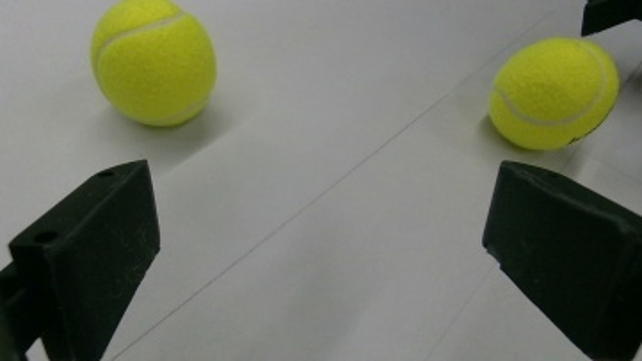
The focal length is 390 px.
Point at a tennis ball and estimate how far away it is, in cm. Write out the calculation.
Location: (555, 91)
Endpoints: (553, 38), (553, 148)
Apparent size = 148 - 38 = 110 px
Real size ~ 6.4 cm
Distance from the camera = focal length * real size / apparent size = 390 * 6.4 / 110 = 22.7 cm
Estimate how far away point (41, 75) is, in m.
0.251
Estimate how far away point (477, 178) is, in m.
0.238
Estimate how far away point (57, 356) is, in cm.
6.9
